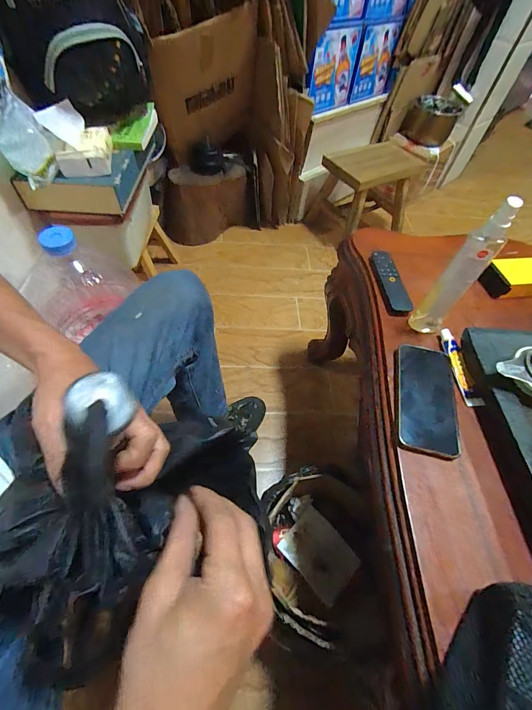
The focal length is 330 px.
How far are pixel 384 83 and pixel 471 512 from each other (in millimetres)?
1563

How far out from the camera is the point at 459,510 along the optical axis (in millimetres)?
385

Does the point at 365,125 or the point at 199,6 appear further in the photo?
the point at 365,125

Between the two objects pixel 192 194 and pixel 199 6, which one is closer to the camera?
pixel 199 6

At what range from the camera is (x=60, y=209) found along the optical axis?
71.3cm

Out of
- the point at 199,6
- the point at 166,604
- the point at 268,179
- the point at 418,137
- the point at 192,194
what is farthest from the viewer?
the point at 418,137

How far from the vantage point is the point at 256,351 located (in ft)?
3.35

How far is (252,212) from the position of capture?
129.1 centimetres

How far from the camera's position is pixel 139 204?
2.648 feet

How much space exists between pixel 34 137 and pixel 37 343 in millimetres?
567

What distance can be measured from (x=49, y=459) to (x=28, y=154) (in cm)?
64.9

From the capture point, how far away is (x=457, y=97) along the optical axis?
1392 mm

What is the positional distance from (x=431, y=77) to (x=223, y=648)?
74.14 inches

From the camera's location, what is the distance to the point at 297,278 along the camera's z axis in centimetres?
123.7

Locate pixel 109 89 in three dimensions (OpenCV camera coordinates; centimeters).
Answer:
(-33.0, -56.3, 65.6)

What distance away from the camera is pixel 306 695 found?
0.61 m

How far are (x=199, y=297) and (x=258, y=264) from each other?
82.1cm

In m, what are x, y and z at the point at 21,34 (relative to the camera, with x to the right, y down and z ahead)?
(-0.478, -0.629, 0.600)

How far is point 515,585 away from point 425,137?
1687mm

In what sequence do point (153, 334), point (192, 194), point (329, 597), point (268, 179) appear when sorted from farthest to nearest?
point (268, 179) → point (192, 194) → point (329, 597) → point (153, 334)

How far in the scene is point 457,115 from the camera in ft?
4.40

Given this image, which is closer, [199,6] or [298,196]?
[199,6]

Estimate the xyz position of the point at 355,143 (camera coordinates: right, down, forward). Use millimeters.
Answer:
(383, -910, 1354)
